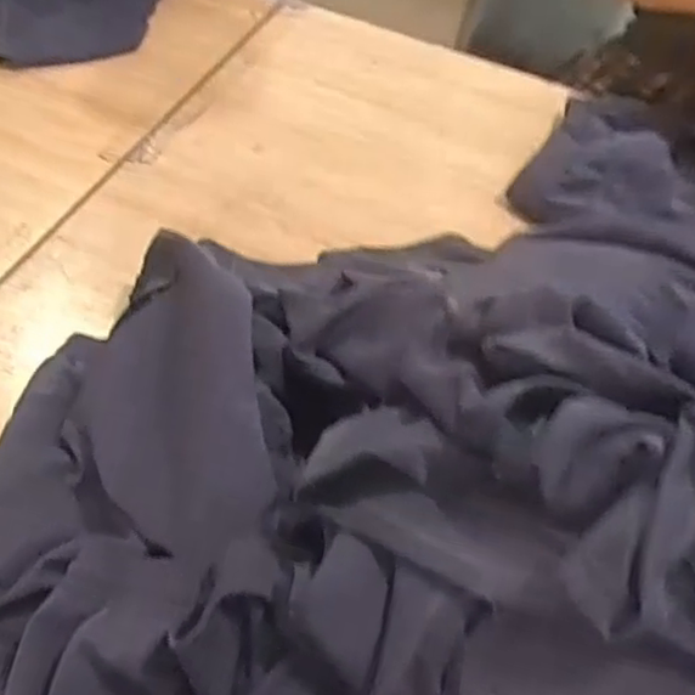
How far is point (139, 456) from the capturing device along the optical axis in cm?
52.9

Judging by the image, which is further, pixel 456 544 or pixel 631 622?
pixel 456 544

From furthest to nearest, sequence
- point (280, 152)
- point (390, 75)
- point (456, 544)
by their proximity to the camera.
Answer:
1. point (390, 75)
2. point (280, 152)
3. point (456, 544)

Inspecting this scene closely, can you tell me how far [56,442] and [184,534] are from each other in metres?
0.139

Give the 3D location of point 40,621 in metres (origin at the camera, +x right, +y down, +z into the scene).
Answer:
(-0.192, 0.173, 0.455)

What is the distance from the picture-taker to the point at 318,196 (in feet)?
2.903

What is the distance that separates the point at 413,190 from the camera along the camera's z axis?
3.024 feet

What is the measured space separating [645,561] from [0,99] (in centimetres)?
80.9

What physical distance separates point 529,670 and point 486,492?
0.295 ft

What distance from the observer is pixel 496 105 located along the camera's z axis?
3.474ft

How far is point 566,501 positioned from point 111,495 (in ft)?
0.934

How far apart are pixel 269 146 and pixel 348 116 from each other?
0.115 m

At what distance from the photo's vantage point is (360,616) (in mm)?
428

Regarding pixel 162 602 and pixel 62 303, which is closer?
pixel 162 602

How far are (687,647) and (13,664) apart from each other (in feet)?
1.185

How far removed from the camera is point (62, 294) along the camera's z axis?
2.303 ft

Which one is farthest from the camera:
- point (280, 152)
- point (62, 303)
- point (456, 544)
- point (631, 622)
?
point (280, 152)

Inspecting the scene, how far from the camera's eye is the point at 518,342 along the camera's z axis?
1.451 feet

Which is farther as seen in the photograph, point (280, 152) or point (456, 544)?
point (280, 152)

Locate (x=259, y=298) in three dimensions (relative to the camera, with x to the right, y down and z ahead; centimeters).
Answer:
(-8.4, -4.2, 72.1)

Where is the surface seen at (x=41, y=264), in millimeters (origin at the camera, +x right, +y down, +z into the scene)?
(-294, -80, 724)

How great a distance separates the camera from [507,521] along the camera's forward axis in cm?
42.5

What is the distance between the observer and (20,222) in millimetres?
762
